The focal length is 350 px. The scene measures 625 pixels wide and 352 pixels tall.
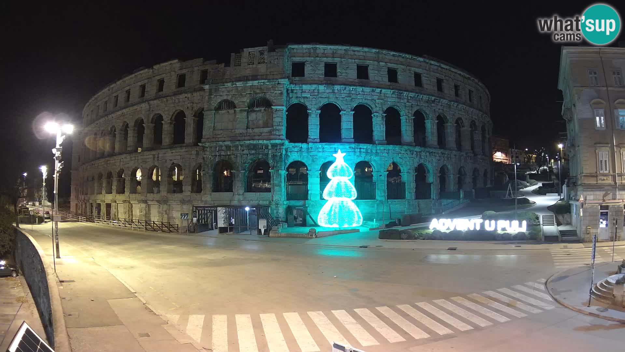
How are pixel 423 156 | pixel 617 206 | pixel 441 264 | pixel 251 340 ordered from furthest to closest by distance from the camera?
pixel 423 156 > pixel 617 206 > pixel 441 264 > pixel 251 340

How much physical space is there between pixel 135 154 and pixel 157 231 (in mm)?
11984

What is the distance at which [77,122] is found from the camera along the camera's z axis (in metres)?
65.3

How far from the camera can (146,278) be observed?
15859 mm

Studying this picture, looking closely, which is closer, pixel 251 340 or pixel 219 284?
pixel 251 340

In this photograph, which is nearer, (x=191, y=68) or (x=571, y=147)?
(x=571, y=147)

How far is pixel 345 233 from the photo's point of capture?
104 feet

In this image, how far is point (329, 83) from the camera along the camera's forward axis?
36438 mm

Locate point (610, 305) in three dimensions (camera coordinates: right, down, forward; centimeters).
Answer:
(993, 431, 1178)

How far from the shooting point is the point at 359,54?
37625mm

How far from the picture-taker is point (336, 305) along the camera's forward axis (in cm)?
1176

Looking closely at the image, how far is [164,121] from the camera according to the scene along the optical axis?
137ft

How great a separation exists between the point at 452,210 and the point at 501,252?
16952 millimetres

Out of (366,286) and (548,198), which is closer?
(366,286)

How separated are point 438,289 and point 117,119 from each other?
48.2 m

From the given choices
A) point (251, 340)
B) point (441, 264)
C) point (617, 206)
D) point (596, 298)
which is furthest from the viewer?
point (617, 206)

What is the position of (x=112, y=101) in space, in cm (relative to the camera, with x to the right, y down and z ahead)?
(-2806, -1037, 4956)

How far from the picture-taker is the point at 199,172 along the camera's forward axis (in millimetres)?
45125

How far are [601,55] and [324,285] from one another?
29.5 meters

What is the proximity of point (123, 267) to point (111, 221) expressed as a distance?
30617mm

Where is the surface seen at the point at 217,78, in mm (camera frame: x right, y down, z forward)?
(-10172, -10450, 37812)

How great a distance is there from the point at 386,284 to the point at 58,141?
746 inches

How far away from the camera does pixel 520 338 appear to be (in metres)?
9.14
